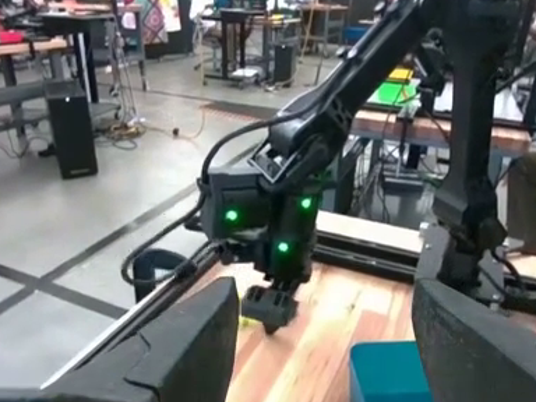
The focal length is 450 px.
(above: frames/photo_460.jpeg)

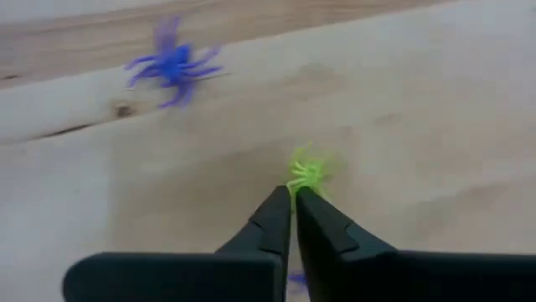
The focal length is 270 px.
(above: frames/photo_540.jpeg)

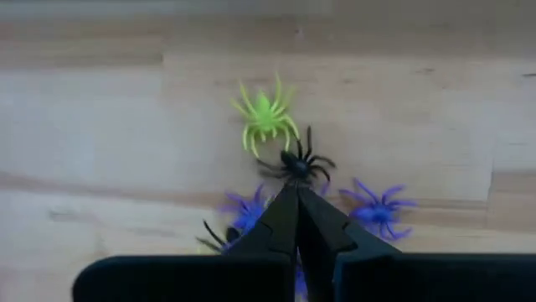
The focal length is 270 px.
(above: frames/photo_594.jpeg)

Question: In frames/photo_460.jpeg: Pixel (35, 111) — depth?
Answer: 13.0 ft

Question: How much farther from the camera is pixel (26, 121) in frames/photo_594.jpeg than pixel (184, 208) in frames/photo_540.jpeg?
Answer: 0.1 ft

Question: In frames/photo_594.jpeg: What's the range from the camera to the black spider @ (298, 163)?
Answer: 0.4 ft

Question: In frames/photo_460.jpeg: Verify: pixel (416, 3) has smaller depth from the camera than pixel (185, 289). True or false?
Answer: True

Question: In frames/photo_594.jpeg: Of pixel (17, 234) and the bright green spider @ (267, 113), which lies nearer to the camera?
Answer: The bright green spider @ (267, 113)

